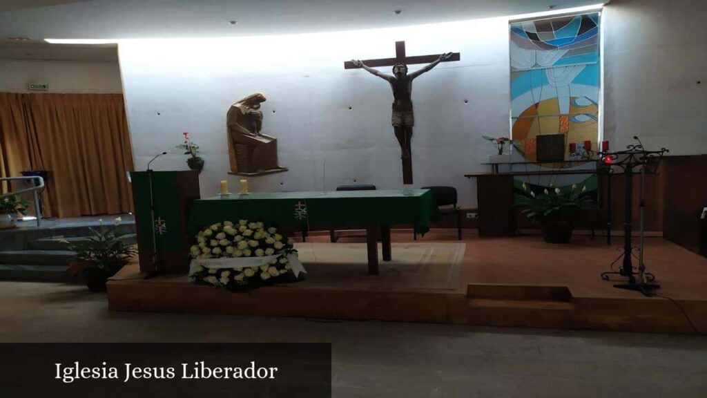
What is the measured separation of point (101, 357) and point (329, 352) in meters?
1.56

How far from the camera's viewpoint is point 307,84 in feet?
20.9

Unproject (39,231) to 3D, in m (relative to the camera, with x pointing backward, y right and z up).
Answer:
(-5.65, -4.21, -0.44)

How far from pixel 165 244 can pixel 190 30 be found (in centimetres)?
332

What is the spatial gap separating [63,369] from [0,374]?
374mm

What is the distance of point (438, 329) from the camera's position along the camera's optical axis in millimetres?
3064

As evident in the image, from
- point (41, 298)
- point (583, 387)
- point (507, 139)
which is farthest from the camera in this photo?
point (507, 139)

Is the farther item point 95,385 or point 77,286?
point 77,286

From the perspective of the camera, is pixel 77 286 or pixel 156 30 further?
pixel 156 30

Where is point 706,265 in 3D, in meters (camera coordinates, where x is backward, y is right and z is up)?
(-3.59, 3.01, -0.57)

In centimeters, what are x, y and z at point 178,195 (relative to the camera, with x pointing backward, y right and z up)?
(-383, -159, 3)

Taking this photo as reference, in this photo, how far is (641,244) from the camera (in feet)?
9.66

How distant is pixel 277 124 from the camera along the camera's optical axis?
652 centimetres

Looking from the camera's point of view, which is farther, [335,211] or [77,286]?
[77,286]

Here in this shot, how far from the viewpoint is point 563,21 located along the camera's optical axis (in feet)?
18.2

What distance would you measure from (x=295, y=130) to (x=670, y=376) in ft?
17.6

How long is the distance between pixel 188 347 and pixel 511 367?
2.15 meters

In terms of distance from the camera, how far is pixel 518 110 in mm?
5781

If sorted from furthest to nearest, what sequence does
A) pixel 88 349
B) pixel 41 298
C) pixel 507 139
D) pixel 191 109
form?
pixel 191 109 → pixel 507 139 → pixel 41 298 → pixel 88 349

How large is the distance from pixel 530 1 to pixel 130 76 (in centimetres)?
584

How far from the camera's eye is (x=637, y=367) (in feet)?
7.92

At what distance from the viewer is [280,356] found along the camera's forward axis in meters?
2.75

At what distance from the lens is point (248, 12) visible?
5.16 m
